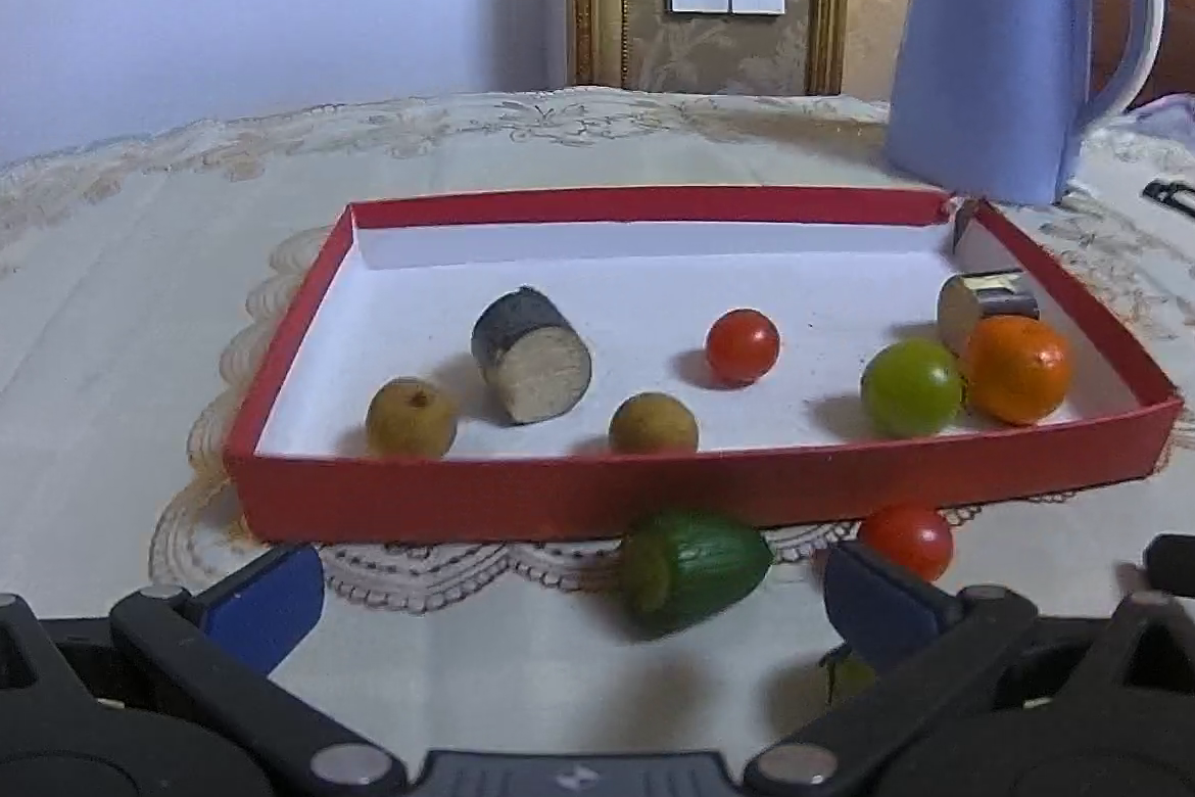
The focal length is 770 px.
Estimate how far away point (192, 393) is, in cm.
26.7
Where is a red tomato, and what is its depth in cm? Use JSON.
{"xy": [741, 348], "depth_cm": 25.8}
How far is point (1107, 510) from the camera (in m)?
0.21
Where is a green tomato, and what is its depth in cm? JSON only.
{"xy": [911, 385], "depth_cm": 22.8}
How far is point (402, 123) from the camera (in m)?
0.58
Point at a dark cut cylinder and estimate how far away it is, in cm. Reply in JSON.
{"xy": [531, 358], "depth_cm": 23.6}
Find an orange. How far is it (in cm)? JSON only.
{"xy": [1018, 363], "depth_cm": 23.3}
